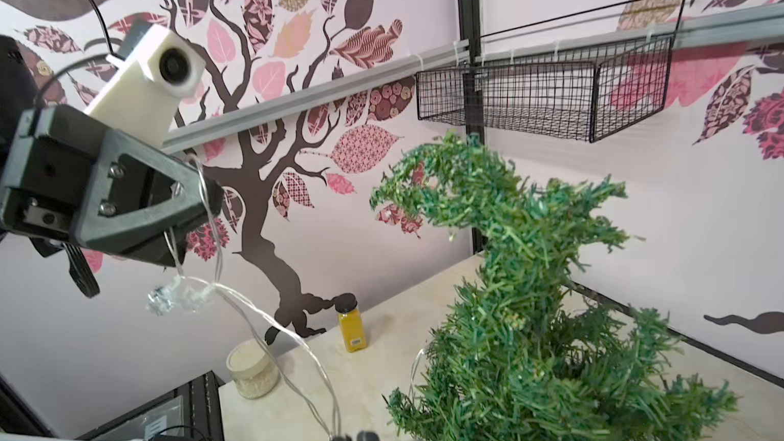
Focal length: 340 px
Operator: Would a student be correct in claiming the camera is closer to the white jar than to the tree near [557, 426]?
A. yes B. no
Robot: B
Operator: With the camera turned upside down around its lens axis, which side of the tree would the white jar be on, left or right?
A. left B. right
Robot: B
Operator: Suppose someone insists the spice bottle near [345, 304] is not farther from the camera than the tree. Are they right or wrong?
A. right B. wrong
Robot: B
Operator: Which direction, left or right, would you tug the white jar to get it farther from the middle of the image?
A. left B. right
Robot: A
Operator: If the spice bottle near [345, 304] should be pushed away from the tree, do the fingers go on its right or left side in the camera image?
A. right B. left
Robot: A
